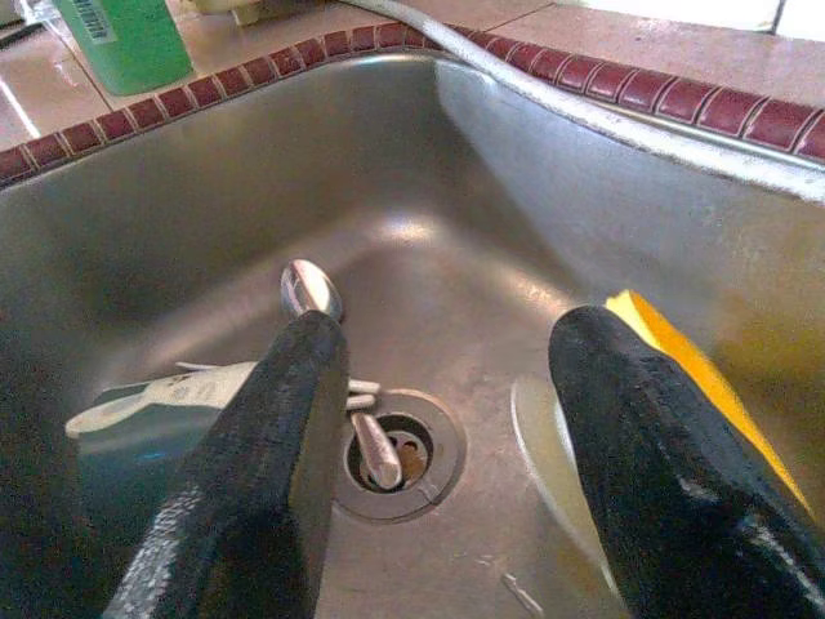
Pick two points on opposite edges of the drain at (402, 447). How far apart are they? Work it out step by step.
Actual size ≈ 7.9 cm
Edge pixels: (392, 520), (411, 390)
Apparent size = sqrt((411 - 392)^2 + (520 - 390)^2) = 131 px
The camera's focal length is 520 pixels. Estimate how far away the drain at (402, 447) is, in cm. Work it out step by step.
Depth = focal length * actual size / apparent size = 520 * 7.9 / 131 = 31.4 cm
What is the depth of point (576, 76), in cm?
24.5
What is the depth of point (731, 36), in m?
0.238
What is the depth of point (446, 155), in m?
0.350
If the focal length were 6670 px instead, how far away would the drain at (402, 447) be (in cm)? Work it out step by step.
Depth = focal length * actual size / apparent size = 6670 * 7.9 / 131 = 402.2 cm
